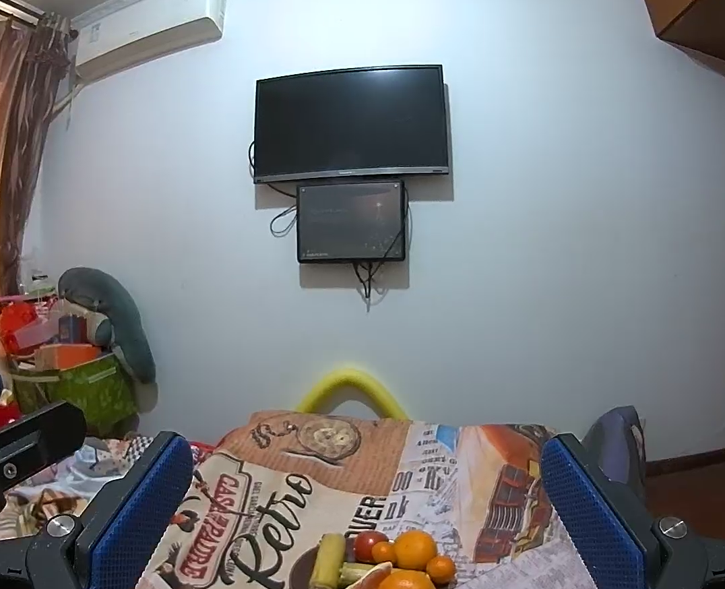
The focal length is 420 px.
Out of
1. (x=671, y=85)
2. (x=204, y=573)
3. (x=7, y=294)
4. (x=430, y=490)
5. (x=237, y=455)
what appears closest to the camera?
(x=204, y=573)

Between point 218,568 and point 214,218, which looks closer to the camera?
point 218,568

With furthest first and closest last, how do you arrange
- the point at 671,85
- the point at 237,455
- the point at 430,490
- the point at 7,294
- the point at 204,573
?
the point at 7,294 → the point at 671,85 → the point at 237,455 → the point at 430,490 → the point at 204,573

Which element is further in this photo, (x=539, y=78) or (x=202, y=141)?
(x=202, y=141)

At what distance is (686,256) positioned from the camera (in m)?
1.370

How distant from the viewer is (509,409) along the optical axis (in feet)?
4.999

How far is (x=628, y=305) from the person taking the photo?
1427 mm

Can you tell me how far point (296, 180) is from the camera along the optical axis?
1.497 metres

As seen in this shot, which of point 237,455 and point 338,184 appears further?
point 338,184

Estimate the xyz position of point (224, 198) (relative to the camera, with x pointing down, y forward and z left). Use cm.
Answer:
(-39.6, 160.5, 56.1)

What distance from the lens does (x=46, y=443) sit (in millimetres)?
102

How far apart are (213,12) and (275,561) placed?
6.432ft

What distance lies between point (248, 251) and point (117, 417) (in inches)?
36.81

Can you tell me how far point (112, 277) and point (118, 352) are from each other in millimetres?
323

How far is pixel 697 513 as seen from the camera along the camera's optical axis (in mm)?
1098

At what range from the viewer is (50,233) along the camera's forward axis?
174.0 centimetres

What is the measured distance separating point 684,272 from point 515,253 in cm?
79.8

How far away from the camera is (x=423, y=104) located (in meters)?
1.412

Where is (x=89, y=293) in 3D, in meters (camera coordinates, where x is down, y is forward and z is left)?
(-0.023, 1.522, 1.176)

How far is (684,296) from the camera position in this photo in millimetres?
1385

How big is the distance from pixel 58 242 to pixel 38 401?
0.875 metres

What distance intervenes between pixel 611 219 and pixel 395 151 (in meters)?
0.879

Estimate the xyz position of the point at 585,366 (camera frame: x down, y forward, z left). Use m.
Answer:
(0.273, 1.470, -0.888)
